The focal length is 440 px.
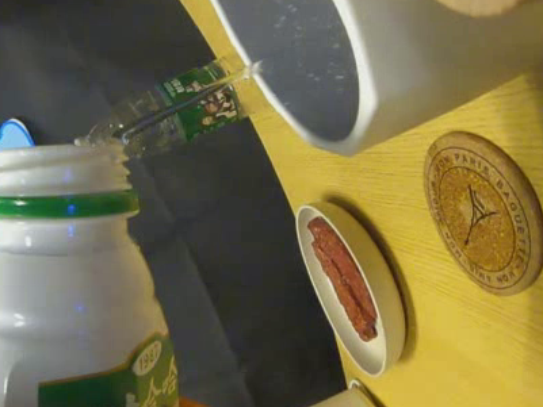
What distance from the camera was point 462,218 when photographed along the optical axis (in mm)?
200

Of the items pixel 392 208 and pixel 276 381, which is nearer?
pixel 392 208

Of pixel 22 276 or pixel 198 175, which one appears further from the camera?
pixel 198 175

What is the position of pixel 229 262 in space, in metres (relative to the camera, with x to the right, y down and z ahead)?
(-0.066, 0.109, 0.715)

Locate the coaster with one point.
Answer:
(484,212)

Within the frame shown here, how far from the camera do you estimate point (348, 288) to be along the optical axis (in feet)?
1.277

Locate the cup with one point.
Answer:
[419,39]

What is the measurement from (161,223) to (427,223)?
53.1 cm

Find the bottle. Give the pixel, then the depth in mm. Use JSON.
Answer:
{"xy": [68, 386], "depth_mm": 79}

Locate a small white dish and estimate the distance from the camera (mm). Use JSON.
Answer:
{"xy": [351, 288], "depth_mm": 384}

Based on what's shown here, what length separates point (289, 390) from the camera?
0.728 meters

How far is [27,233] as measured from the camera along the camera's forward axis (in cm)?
8.2

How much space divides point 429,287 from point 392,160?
9.3cm

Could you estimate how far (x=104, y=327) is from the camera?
0.282ft

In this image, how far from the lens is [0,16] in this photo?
68.4 centimetres

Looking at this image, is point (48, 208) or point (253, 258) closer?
point (48, 208)

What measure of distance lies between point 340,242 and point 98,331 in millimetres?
296

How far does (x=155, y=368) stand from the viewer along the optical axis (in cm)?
9.6

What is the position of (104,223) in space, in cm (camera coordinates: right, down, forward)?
(-3.6, 0.5, 9.1)

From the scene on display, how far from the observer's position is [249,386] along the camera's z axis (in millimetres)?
724
